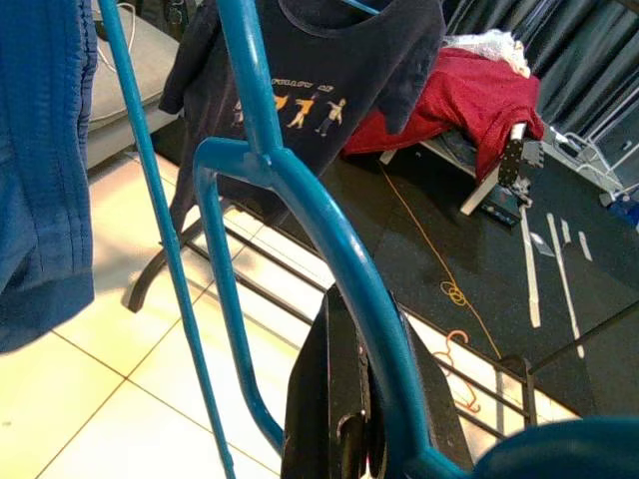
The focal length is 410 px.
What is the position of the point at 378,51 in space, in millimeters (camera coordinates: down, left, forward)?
(-265, -84, 583)

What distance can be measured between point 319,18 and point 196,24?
0.539 feet

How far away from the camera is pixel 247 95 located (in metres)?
0.071

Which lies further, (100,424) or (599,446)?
(100,424)

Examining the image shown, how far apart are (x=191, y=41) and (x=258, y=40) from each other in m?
0.549

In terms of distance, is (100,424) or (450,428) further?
(100,424)

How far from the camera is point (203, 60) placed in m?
0.564

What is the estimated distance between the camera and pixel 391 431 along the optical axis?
60 millimetres

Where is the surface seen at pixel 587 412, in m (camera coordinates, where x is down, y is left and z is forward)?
(0.593, -0.888, 1.340)

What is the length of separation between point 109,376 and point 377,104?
74.0 cm

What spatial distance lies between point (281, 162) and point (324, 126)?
63.3 centimetres

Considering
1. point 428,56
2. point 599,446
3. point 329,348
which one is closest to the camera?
point 599,446

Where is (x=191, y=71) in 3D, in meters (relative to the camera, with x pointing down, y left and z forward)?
(-0.234, 0.185, 0.577)

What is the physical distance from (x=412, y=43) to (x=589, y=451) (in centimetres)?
63.0

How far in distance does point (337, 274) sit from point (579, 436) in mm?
37

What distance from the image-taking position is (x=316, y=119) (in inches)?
26.29

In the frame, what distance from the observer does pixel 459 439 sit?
0.067 metres

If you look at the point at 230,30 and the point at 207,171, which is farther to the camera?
the point at 207,171

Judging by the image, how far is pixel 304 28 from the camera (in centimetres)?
54.2

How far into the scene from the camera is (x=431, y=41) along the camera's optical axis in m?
0.605

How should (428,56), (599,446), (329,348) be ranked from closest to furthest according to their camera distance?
1. (599,446)
2. (329,348)
3. (428,56)

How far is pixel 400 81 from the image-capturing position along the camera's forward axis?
657 millimetres

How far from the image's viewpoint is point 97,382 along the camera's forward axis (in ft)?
2.600
